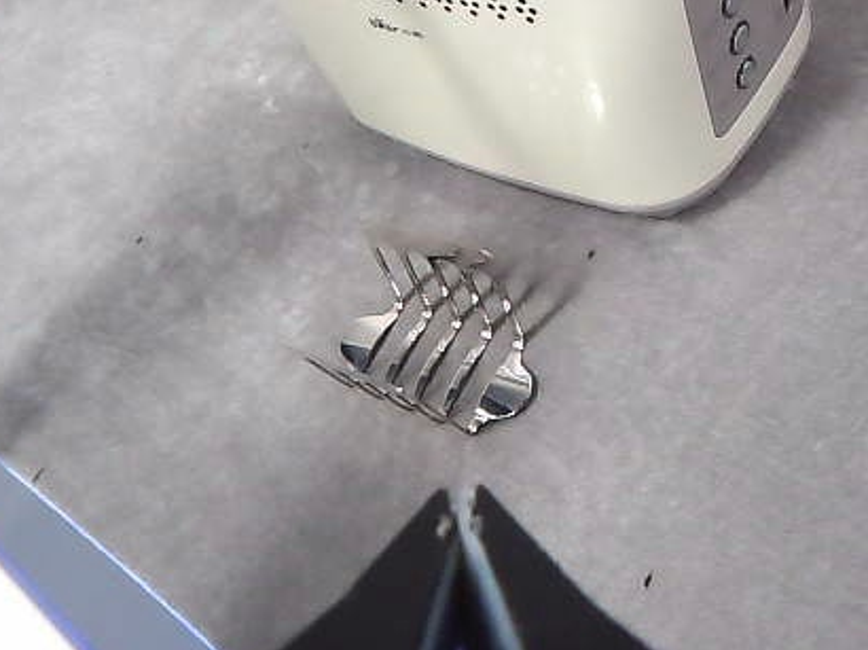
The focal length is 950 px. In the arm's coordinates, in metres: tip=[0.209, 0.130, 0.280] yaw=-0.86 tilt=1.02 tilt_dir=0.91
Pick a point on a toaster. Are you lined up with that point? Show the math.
Toaster: pixel (579, 24)
Where the gripper would land if it went straight down: below the image
Error right in the image ≈ 0.008 m
Error up in the image ≈ 0.247 m
Image right, in the arm's axes = (cos(yaw), sin(yaw)) = (cos(-0.86), sin(-0.86)) = (0.652, -0.758)
Image up, in the arm's axes = (-sin(yaw), cos(yaw)) = (0.758, 0.652)
Move = error right × image right + error up × image up = 0.008 × (0.652, -0.758) + 0.247 × (0.758, 0.652) = (0.192, 0.155) m
Target = tip + move = (0.209, 0.130) + (0.192, 0.155) = (0.401, 0.285) m
Distance to move = √(0.192² + 0.155²) = 0.247 m
Lined up (within 0.02 m)? 0.247 ≥ 0.02, so no
